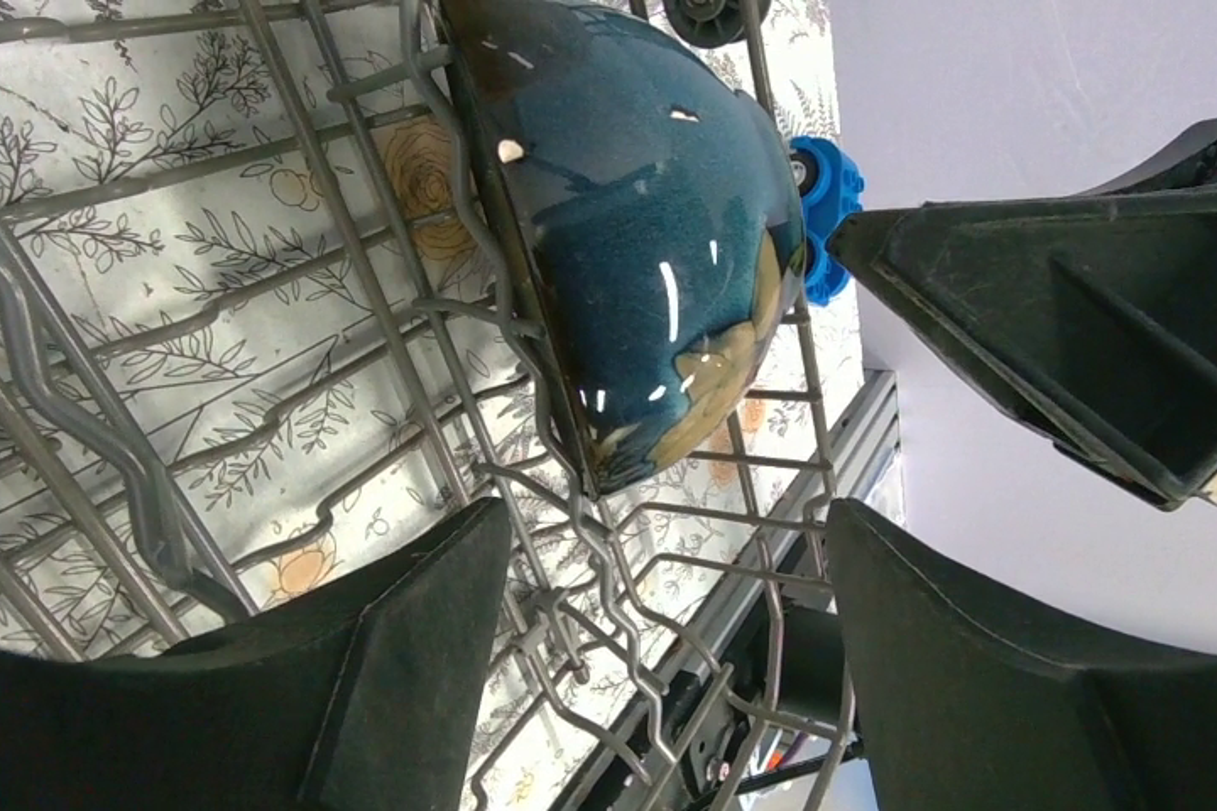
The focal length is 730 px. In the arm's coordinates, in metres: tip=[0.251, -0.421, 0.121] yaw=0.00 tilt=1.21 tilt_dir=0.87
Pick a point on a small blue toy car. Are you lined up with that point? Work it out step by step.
Small blue toy car: pixel (824, 169)
Spot straight below the gripper: (579, 494)
Gap right in the image ≈ 0.282 m
Gap up in the image ≈ 0.139 m
Image right, in the arm's axes = (cos(yaw), sin(yaw)) = (cos(0.00), sin(0.00)) = (1.000, 0.000)
Image up, in the arm's axes = (-sin(yaw), cos(yaw)) = (0.000, 1.000)
Move = gap right × image right + gap up × image up = 0.282 × (1.000, 0.000) + 0.139 × (0.000, 1.000) = (0.282, 0.139) m
New position = tip + move = (0.251, -0.421) + (0.282, 0.139) = (0.533, -0.282) m
Length of the move = √(0.282² + 0.139²) = 0.314 m
Lined up (within 0.02 m)? 0.314 ≥ 0.02, so no
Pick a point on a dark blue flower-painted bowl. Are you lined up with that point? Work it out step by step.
Dark blue flower-painted bowl: pixel (631, 168)
Spot straight below the gripper: (579, 494)
Gap right in the image ≈ -0.013 m, ignoring height (the point only appears right of the landing spot because of the viewpoint)
Gap up in the image ≈ 0.065 m
Image right, in the arm's axes = (cos(yaw), sin(yaw)) = (cos(0.00), sin(0.00)) = (1.000, 0.000)
Image up, in the arm's axes = (-sin(yaw), cos(yaw)) = (0.000, 1.000)
Move = gap right × image right + gap up × image up = -0.013 × (1.000, 0.000) + 0.065 × (0.000, 1.000) = (-0.013, 0.065) m
New position = tip + move = (0.251, -0.421) + (-0.013, 0.065) = (0.238, -0.356) m
Length of the move = √((-0.013)² + 0.065²) = 0.066 m
Lined up (within 0.02 m)? 0.066 ≥ 0.02, so no
